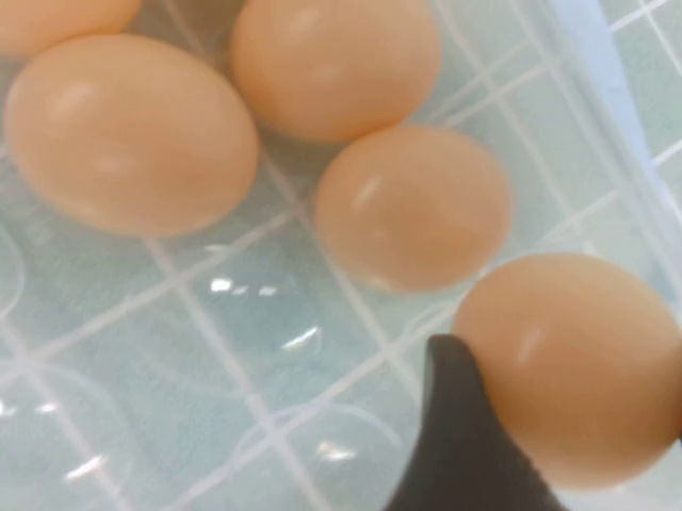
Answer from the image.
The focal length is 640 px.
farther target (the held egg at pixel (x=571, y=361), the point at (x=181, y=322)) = point at (x=181, y=322)
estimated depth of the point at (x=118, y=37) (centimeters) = 14.1
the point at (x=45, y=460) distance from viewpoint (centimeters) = 15.6
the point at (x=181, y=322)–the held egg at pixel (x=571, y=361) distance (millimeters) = 99
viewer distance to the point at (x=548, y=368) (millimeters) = 113
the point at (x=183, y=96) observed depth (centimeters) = 13.7
